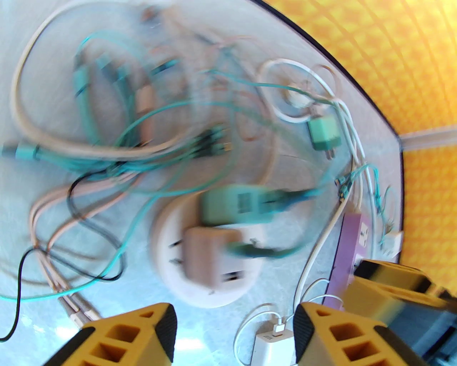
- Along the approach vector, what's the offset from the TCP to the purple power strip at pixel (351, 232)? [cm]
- 19 cm
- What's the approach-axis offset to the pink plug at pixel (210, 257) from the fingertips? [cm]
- 5 cm
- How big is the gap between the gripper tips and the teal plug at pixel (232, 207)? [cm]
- 7 cm
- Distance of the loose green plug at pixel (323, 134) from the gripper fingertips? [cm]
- 27 cm
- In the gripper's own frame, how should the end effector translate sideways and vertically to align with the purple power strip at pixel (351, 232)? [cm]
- 20 cm right; 12 cm down
